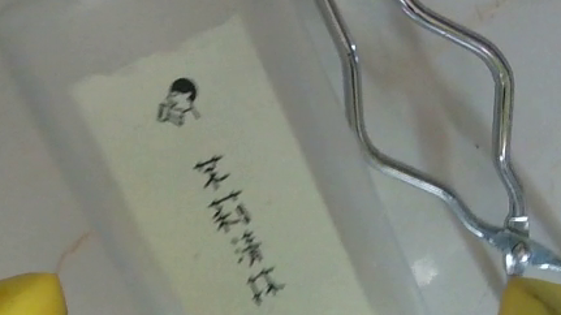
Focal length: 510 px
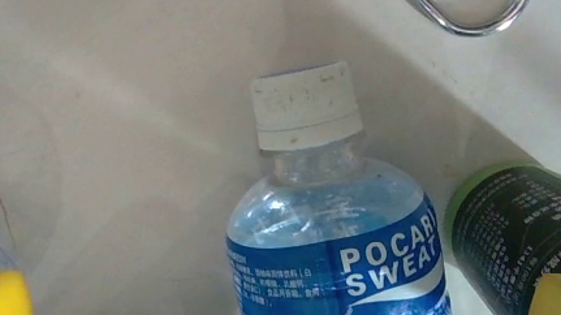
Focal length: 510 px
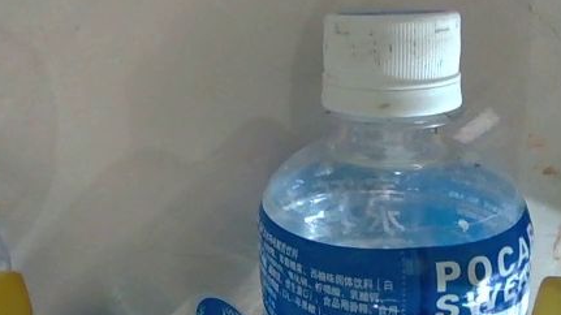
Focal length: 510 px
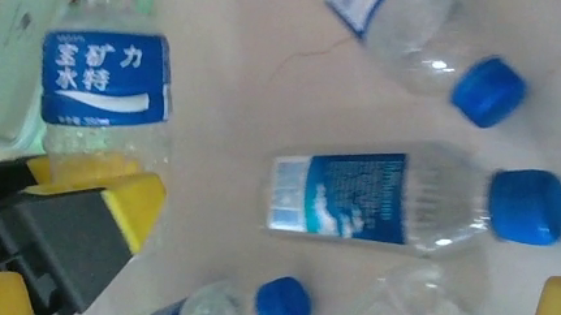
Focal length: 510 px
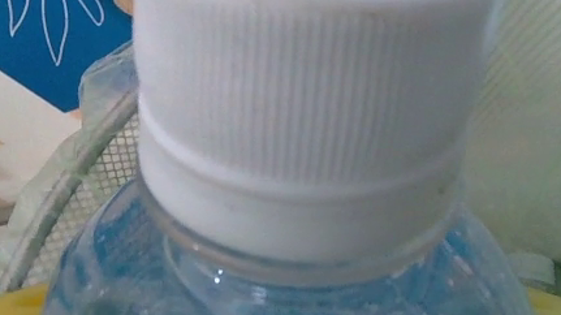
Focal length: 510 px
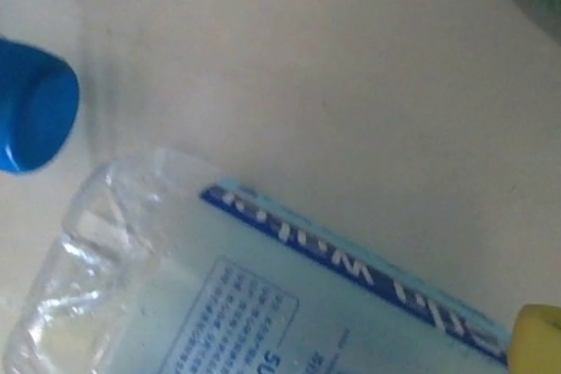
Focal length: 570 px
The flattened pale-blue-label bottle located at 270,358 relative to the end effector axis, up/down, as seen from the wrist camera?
9 mm down
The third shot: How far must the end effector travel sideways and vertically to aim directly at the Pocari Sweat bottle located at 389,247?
21 mm right, 5 mm up
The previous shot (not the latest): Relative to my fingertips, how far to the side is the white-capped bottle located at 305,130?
2 mm right
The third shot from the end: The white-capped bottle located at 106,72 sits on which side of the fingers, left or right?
Left
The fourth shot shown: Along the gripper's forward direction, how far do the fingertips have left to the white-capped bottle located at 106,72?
157 mm
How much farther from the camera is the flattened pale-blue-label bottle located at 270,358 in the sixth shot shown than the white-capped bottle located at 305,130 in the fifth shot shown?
44 mm
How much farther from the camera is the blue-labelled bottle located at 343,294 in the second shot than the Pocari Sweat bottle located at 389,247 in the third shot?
27 mm
